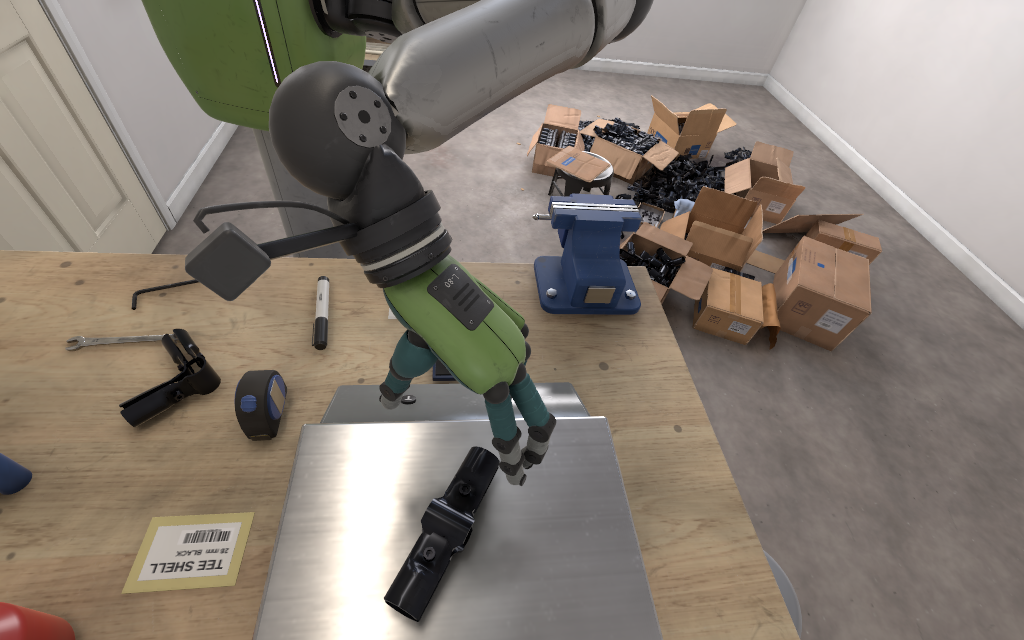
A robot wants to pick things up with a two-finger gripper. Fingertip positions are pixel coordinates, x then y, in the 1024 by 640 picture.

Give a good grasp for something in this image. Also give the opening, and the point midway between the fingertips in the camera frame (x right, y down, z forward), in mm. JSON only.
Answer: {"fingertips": [[154, 380], [197, 410]], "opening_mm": 77, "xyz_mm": [-413, 93, 559]}

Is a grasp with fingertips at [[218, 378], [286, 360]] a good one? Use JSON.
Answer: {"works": false, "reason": "misses"}

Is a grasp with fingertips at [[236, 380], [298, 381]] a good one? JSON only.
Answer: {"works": true}

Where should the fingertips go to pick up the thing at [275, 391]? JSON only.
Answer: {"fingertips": [[226, 393], [295, 408]]}

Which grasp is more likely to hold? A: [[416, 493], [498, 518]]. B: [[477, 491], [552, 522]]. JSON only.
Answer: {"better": "A", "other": "finger_hits_object"}

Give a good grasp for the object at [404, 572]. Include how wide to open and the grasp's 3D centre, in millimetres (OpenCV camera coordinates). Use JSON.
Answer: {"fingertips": [[417, 512], [479, 544]], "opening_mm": 62, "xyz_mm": [-56, 182, 397]}

